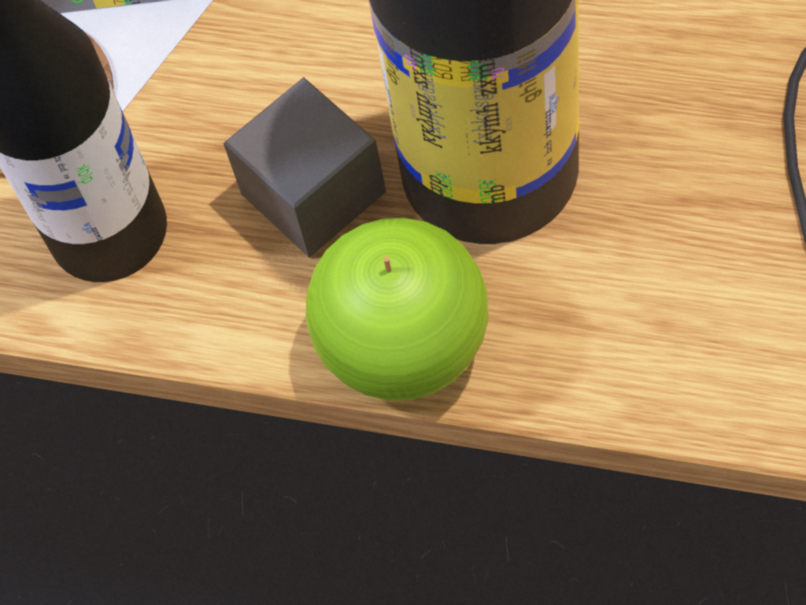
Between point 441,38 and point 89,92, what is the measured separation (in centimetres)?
15.4

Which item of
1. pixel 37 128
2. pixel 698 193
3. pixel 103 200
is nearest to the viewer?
pixel 37 128

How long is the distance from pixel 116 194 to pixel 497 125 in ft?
0.59

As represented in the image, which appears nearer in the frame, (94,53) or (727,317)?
(94,53)

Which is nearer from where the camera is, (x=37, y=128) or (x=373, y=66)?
(x=37, y=128)

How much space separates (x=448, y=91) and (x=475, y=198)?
0.09 metres

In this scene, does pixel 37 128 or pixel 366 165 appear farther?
pixel 366 165

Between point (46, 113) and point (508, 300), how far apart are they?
0.23 m

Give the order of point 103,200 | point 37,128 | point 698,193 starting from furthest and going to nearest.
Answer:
point 698,193 → point 103,200 → point 37,128

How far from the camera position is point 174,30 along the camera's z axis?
0.90m

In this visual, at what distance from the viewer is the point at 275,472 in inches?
61.23

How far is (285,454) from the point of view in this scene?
156.2cm

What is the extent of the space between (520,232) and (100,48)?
246 mm

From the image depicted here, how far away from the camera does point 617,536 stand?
1499 millimetres

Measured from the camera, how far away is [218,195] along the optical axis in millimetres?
852

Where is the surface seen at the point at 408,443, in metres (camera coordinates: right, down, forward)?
(0.005, 0.128, 1.556)

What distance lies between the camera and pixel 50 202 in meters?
0.77

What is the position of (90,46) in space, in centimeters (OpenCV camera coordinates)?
(-13.2, -10.8, 72.4)

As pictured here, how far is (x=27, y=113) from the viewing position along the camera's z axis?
0.71 metres

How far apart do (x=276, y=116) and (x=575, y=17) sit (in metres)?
0.17

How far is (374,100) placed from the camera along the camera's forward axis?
2.848 feet

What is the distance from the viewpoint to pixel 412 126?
2.473ft

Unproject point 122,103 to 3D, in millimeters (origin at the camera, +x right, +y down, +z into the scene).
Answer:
(-144, -102, 881)
